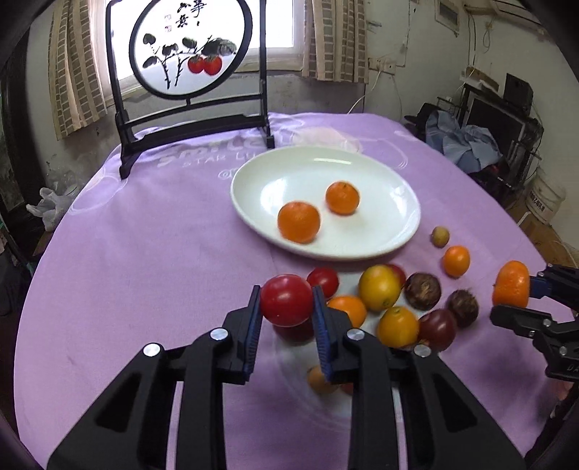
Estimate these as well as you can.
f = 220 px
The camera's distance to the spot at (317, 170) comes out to 35.7 cm.
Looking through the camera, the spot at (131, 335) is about 16.4 cm away.
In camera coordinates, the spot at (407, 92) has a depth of 100.9 cm.
